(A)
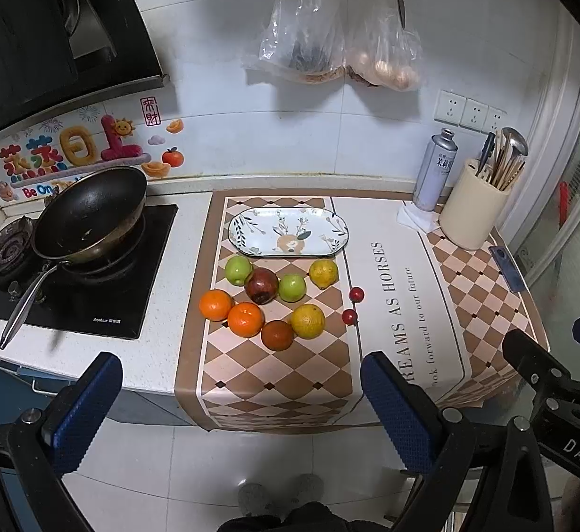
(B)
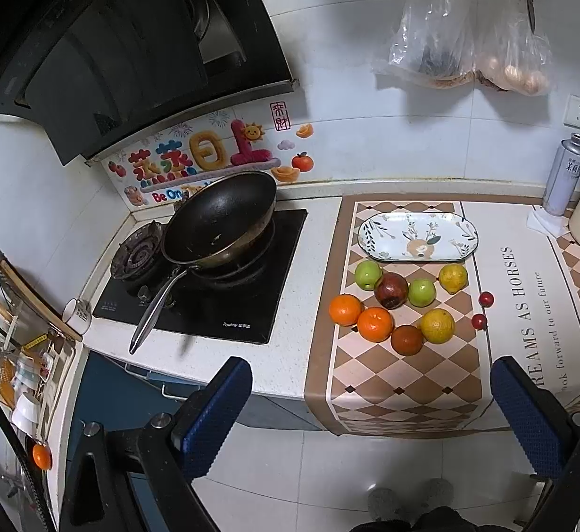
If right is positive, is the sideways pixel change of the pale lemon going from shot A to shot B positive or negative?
positive

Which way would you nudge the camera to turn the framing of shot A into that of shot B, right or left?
left

